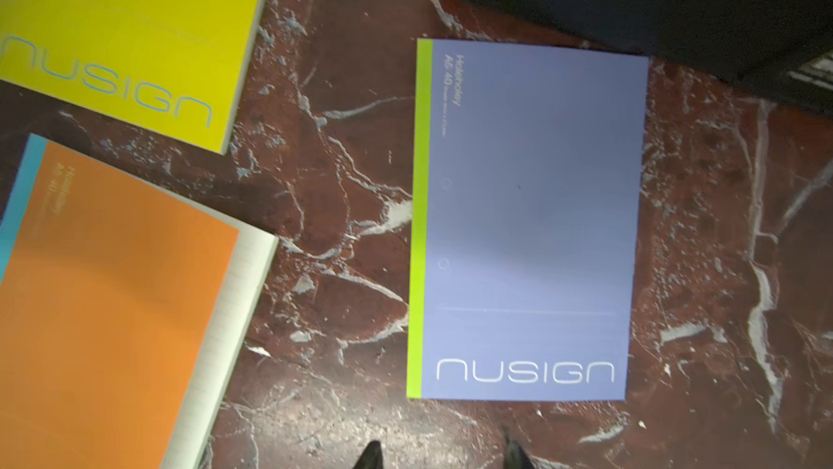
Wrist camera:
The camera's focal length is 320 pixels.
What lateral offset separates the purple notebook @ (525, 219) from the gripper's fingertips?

2.1 inches to the right

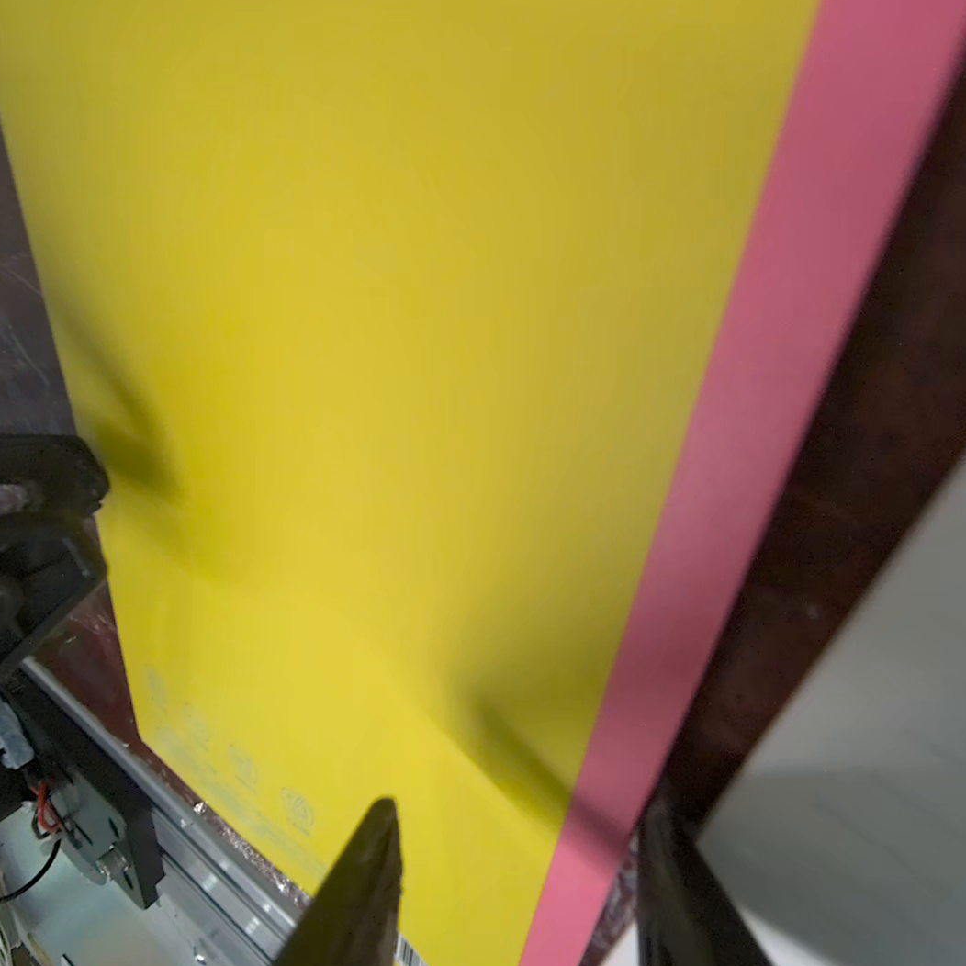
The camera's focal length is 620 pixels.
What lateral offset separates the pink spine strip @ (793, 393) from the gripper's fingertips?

1.1 inches to the right

